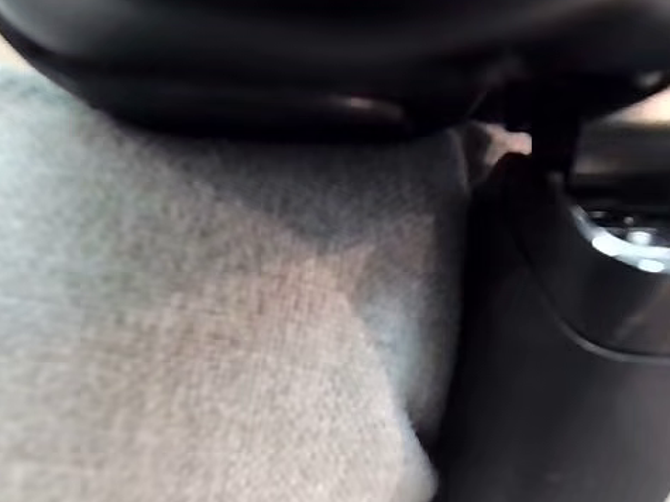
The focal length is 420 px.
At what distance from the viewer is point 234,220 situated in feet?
0.201

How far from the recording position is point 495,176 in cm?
6.1

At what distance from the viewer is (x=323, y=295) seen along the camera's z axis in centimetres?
6.0

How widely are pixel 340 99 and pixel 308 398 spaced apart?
0.136 ft

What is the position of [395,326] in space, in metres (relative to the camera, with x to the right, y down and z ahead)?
(0.009, 0.012, 0.063)

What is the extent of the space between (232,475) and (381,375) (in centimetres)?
2.5

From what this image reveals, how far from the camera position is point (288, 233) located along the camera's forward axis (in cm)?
6.1

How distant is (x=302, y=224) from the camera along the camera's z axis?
61mm

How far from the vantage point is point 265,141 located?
63 millimetres

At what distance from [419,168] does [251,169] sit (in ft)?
0.082

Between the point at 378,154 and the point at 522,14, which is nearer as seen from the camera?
the point at 522,14

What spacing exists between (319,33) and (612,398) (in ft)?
0.186

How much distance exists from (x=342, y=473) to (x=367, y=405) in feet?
0.037

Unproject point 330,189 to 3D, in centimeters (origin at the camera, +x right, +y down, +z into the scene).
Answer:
(-0.1, -0.9, 6.3)

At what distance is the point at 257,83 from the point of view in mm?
54

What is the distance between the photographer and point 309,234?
0.201 feet

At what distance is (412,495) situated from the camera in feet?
0.225

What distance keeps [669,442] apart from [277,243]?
6.1 cm

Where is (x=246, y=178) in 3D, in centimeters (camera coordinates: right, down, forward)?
(-1.3, -1.0, 6.2)
